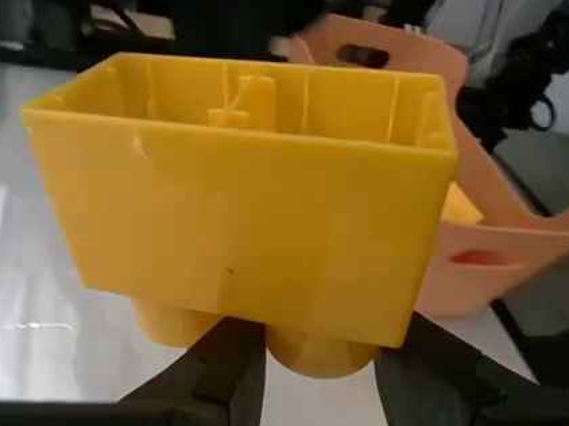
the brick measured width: 0.062 m
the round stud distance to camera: 0.085 m
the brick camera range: 0.065 m
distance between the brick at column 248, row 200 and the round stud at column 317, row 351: 0.036 m
